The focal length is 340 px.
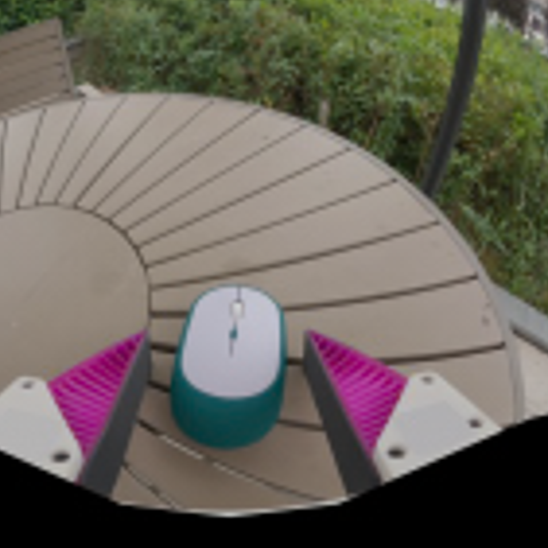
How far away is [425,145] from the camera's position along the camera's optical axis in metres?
1.27

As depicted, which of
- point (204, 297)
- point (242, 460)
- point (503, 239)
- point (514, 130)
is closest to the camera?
point (242, 460)

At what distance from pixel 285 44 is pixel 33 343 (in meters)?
1.75

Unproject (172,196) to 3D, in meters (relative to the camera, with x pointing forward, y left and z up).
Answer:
(0.291, 0.090, 0.069)

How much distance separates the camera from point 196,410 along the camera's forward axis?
0.15 meters

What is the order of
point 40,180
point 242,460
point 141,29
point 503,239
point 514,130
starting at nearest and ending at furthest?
point 242,460 < point 40,180 < point 514,130 < point 503,239 < point 141,29

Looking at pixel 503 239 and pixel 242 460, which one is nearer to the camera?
pixel 242 460

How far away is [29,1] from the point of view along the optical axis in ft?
5.33

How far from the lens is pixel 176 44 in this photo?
5.725 ft

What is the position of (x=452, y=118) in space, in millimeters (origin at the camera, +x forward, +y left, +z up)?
(589, -390, 300)

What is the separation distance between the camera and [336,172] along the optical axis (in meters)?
0.34

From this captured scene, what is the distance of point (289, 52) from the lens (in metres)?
1.44

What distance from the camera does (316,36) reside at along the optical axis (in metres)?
1.39

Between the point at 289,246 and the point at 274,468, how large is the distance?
0.17 metres

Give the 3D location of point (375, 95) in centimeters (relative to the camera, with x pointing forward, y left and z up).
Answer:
(126.0, -45.5, 73.1)

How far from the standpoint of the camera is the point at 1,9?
4.781 feet

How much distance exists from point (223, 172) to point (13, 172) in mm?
247

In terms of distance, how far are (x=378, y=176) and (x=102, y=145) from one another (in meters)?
0.31

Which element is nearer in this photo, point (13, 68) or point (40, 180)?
point (40, 180)

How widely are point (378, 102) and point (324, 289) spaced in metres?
1.27

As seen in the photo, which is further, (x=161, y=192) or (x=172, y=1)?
(x=172, y=1)

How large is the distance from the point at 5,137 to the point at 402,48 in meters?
1.42

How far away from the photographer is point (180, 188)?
30.0 centimetres
